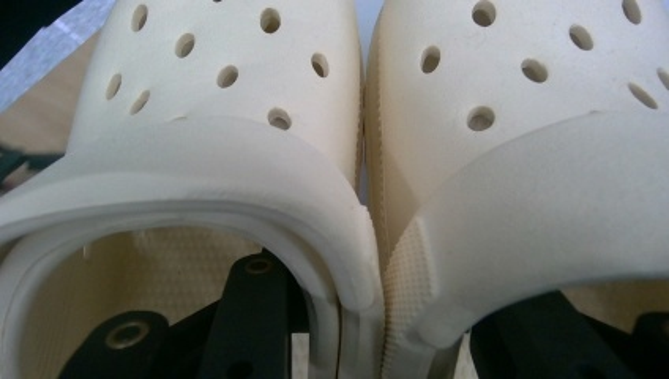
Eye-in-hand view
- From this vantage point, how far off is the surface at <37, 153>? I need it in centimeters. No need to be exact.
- 37 centimeters
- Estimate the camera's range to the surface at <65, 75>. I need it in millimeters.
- 415 millimeters
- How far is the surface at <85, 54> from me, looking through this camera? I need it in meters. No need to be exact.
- 0.42 meters
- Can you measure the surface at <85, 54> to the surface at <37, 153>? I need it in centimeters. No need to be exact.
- 14 centimeters
